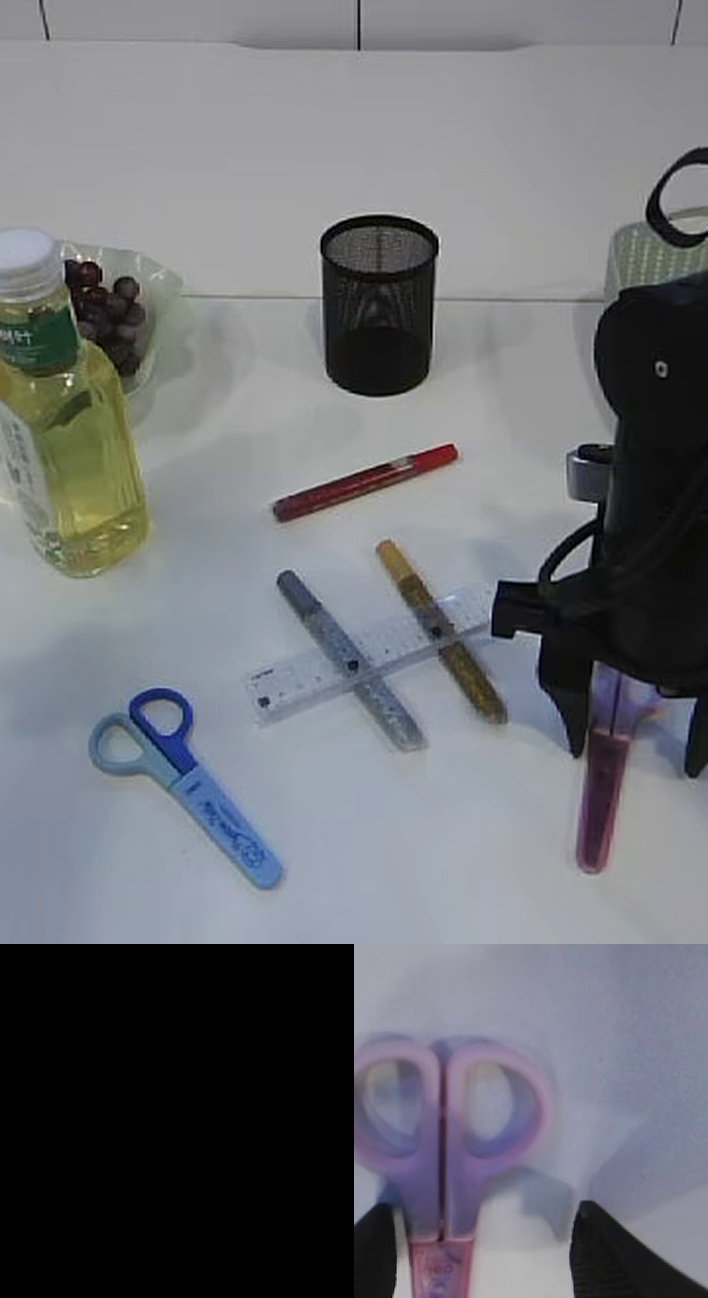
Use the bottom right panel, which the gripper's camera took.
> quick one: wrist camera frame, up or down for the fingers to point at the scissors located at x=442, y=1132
up
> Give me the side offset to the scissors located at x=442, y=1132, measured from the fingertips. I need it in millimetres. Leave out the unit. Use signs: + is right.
-10
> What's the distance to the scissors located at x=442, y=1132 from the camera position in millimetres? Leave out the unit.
107
